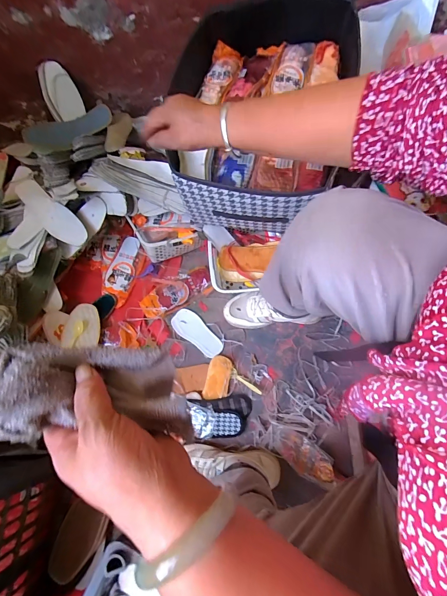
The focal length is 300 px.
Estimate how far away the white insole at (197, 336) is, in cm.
75.1
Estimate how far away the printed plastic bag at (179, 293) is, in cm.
78.4
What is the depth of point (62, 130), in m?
0.844
